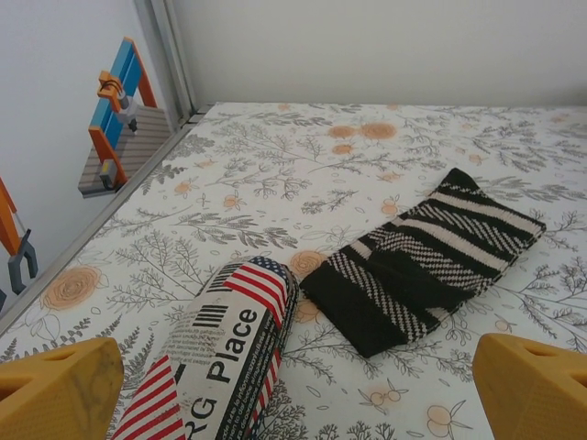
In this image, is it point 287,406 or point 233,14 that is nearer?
point 287,406

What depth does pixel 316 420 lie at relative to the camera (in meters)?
0.18

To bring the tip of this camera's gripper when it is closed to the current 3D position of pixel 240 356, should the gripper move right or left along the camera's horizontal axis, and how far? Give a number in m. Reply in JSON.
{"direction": "left", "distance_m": 0.026}

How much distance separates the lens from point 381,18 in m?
0.44

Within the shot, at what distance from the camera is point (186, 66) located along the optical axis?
1.718 feet

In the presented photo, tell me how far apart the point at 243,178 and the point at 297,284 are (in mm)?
159

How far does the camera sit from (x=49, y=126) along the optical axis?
349 mm

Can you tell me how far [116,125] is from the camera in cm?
43.7

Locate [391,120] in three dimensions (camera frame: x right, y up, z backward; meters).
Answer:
(0.119, 0.117, -0.423)

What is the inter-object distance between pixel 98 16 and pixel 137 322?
34.9cm

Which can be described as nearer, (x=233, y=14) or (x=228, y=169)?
(x=228, y=169)

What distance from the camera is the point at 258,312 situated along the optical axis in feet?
0.64

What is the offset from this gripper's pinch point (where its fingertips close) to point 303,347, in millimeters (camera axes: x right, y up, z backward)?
(6, -41, -120)

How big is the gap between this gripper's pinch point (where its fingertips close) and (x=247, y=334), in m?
0.10

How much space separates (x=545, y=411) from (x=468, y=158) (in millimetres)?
323

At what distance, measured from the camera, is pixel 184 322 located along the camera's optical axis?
205 millimetres

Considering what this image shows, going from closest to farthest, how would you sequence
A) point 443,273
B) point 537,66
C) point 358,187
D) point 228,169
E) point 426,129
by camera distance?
point 443,273, point 358,187, point 228,169, point 426,129, point 537,66

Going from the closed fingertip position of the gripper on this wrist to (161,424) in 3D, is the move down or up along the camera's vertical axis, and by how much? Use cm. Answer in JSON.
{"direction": "down", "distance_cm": 5.6}

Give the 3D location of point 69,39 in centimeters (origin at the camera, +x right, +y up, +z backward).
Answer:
(-22.2, 18.2, -36.1)

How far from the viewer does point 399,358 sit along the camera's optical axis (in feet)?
0.67

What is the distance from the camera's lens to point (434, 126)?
40.4cm

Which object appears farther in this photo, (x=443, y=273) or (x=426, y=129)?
(x=426, y=129)

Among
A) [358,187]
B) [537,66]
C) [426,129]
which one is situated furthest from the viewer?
[537,66]

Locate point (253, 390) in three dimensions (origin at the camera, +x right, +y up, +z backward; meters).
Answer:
(-0.017, -0.082, -0.172)

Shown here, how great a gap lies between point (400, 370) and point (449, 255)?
0.09 meters

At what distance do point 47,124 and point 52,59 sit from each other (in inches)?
2.48

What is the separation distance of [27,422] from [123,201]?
1.117 ft
